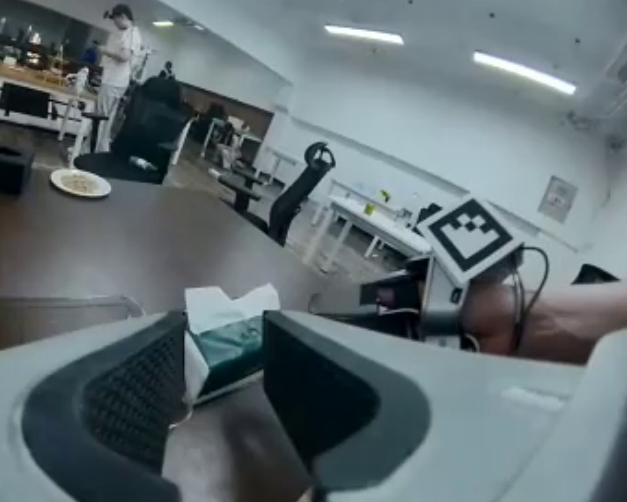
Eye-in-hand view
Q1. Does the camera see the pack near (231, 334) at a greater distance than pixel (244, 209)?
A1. No.

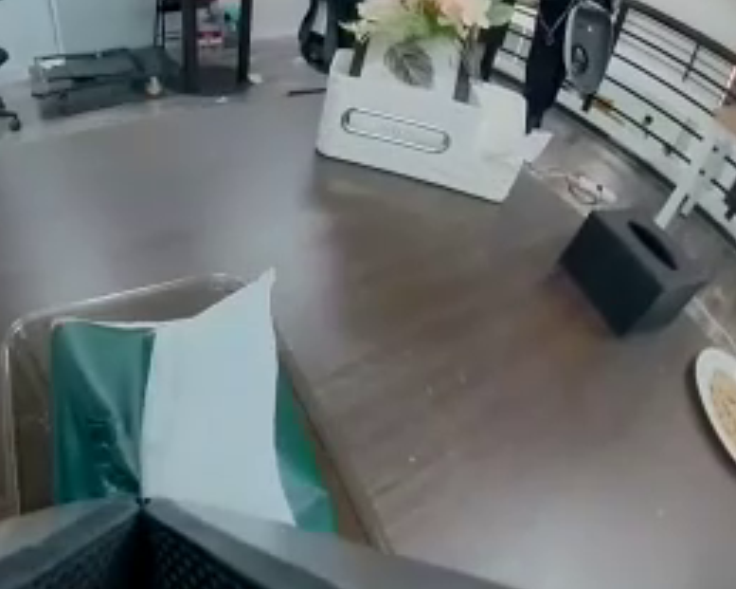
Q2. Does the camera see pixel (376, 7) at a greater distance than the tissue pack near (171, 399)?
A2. Yes.

